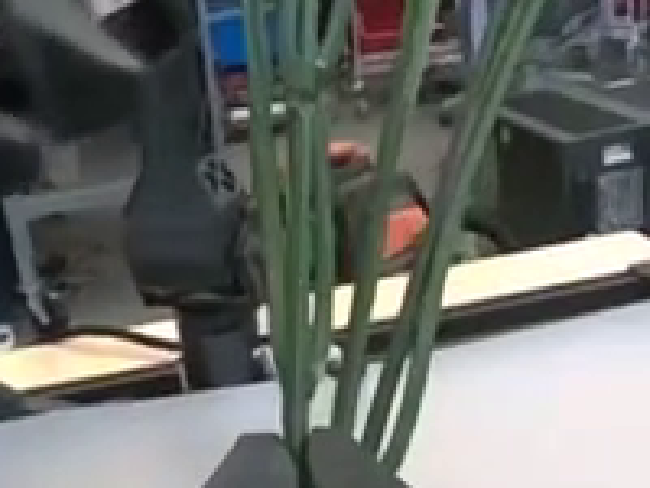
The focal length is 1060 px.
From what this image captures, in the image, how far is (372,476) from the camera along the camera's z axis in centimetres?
9.4

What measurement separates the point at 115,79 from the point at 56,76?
0.018 m

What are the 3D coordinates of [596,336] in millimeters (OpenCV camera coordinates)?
(189, 67, 769)

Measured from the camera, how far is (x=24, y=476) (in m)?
0.666

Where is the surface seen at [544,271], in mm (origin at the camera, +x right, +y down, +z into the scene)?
(175, 24, 885)

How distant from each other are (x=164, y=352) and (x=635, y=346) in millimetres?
338

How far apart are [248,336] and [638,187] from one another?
5.892 ft

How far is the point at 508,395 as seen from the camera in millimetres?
710

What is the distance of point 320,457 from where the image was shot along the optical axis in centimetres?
9.8

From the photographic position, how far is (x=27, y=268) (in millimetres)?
2867

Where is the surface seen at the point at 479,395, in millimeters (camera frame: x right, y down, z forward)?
(100, 101, 713)

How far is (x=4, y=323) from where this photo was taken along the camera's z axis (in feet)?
9.080

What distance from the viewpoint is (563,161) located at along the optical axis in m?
2.341

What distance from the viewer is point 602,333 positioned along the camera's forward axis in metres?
0.773

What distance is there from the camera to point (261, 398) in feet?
2.383
